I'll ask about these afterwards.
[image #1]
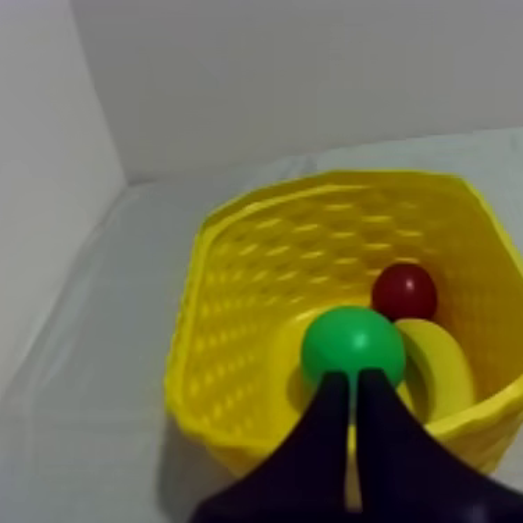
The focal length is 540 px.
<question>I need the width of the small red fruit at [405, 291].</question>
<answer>Probably around 4.8cm.</answer>
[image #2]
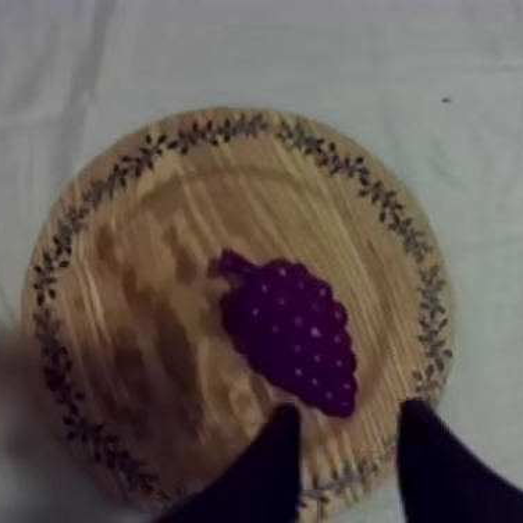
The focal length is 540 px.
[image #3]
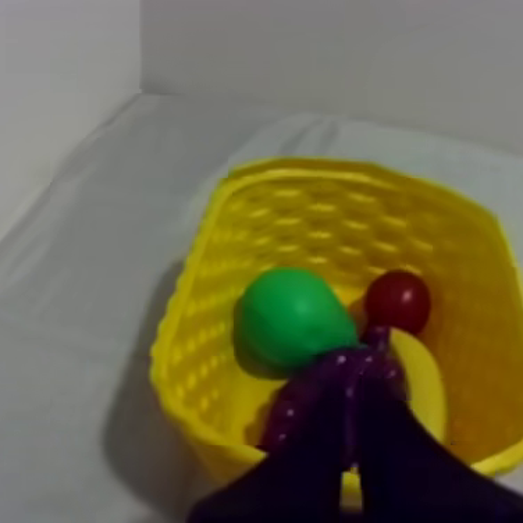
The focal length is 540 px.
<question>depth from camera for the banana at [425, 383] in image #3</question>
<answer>It's 32.6cm away.</answer>
